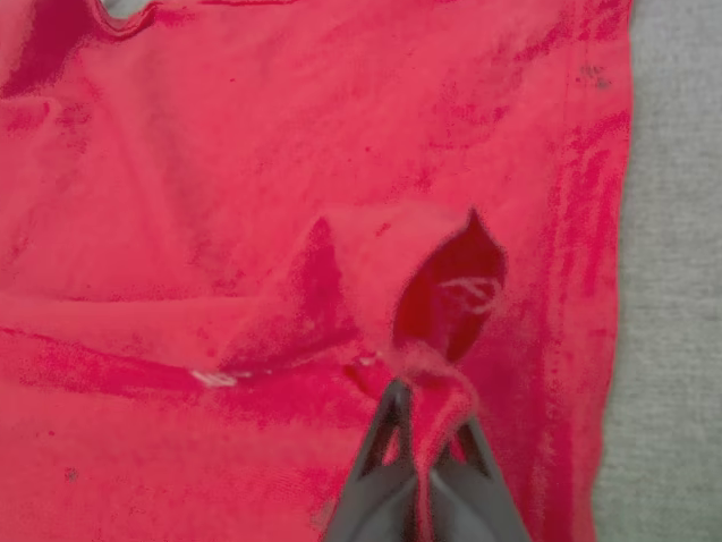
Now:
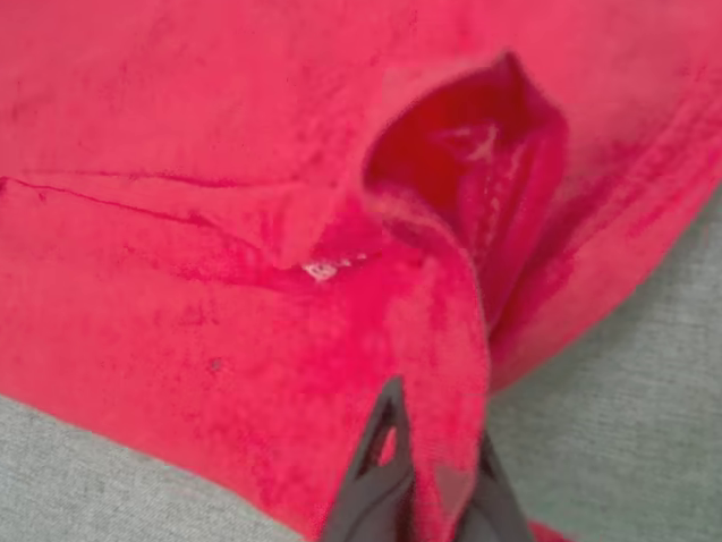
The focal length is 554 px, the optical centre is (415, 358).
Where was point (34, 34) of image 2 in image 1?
out of view
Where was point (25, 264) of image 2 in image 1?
out of view
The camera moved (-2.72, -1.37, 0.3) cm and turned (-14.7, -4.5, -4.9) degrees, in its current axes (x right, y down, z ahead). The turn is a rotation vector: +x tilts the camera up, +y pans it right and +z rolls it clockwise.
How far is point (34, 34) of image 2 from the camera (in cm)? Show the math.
In image 1: out of view, so can't triangulate
Estimated depth: about 19.9 cm
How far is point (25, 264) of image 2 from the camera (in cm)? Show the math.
In image 1: out of view, so can't triangulate
Estimated depth: about 18.1 cm
